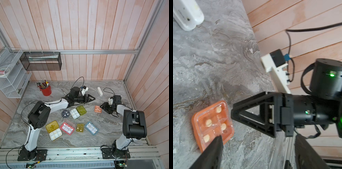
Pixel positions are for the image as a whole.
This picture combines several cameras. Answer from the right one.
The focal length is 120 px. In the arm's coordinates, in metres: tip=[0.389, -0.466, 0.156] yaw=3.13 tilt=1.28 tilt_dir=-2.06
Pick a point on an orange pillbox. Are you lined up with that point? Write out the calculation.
Orange pillbox: pixel (212, 125)
Where the gripper would land if lowered vertically: (175, 143)
Gap right in the image ≈ 0.049 m
Gap up in the image ≈ 0.027 m
Image right, in the arm's axes = (cos(yaw), sin(yaw)) = (cos(3.13), sin(3.13)) = (-1.000, 0.012)
Image up, in the arm's axes = (-sin(yaw), cos(yaw)) = (-0.012, -1.000)
Move = gap right · image right + gap up · image up = 0.049 · (-1.000, 0.012) + 0.027 · (-0.012, -1.000) = (-0.049, -0.026) m
Target = tip + move = (0.389, -0.466) + (-0.049, -0.026) = (0.340, -0.492) m
Distance to move = √((-0.049)² + (-0.026)²) = 0.055 m
Lined up (within 0.02 m)? 0.055 ≥ 0.02, so no
